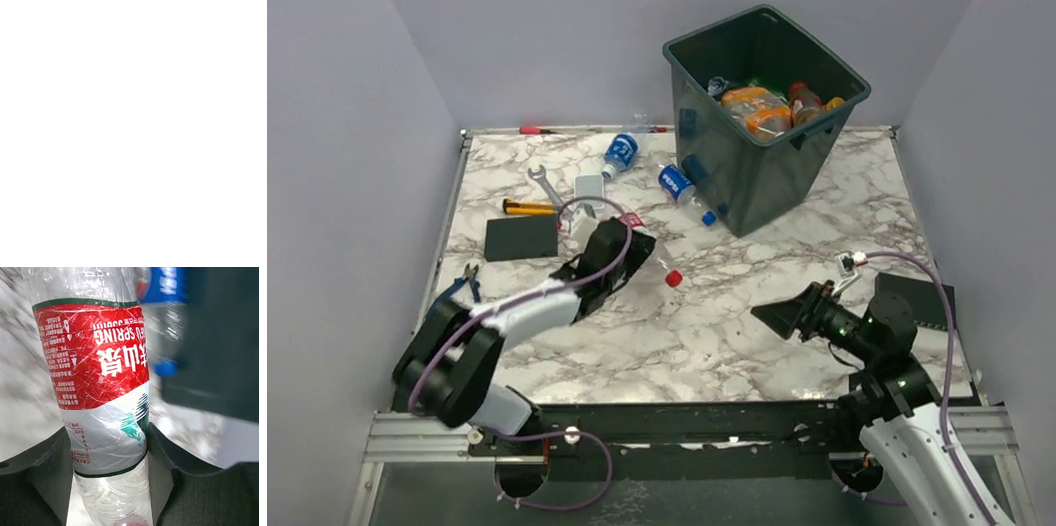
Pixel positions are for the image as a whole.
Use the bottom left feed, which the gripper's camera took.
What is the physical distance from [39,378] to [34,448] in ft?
0.410

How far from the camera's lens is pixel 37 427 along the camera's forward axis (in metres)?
0.206

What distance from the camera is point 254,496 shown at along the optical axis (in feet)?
0.106

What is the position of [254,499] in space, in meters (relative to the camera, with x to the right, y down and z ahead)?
(0.019, 0.016, 0.033)

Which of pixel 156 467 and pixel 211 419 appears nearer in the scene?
pixel 156 467

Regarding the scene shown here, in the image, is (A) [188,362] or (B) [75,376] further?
(A) [188,362]

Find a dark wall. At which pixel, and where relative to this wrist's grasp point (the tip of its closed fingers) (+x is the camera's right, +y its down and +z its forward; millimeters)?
(232, 348), offset (143, -82, 123)

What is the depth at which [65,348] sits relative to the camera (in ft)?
0.305

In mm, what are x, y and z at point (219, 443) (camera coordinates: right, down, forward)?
(305, 161, 727)

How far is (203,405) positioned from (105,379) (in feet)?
0.824

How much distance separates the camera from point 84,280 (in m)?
0.089

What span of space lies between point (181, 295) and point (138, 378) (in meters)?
0.215

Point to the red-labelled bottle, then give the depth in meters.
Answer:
(97, 375), 0.097 meters

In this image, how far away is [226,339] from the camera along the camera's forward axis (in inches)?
10.76

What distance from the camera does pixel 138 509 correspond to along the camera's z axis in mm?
128

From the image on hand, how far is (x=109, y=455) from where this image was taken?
112 mm

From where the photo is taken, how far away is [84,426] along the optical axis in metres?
0.107

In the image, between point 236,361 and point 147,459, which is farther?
point 236,361

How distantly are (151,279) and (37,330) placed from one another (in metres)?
0.155
